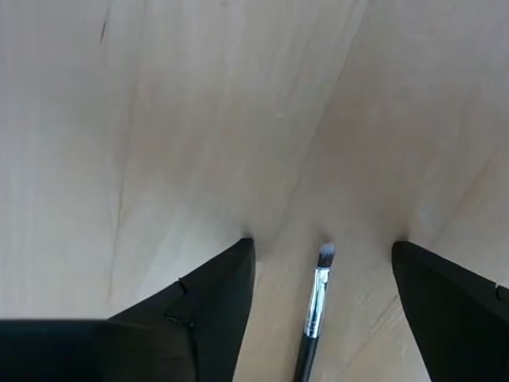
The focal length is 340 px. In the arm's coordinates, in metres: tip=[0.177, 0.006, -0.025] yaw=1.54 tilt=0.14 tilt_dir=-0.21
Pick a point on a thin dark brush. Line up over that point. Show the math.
Thin dark brush: pixel (316, 302)
Spot straight below the gripper: (325, 254)
Offset right in the picture ≈ -0.003 m
Offset up in the picture ≈ -0.013 m
Picture right, in the arm's axes = (cos(yaw), sin(yaw)) = (cos(1.54), sin(1.54)) = (0.031, 1.000)
Picture up, in the arm's axes = (-sin(yaw), cos(yaw)) = (-1.000, 0.031)
Move = offset right × picture right + offset up × picture up = -0.003 × (0.031, 1.000) + (-0.013) × (-1.000, 0.031) = (0.013, -0.003) m
Goal = tip + move = (0.177, 0.006) + (0.013, -0.003) = (0.190, 0.003) m
Length of the move = √(0.013² + (-0.003)²) = 0.013 m
Lined up before the move (within 0.02 m)? 0.013 < 0.02, so yes
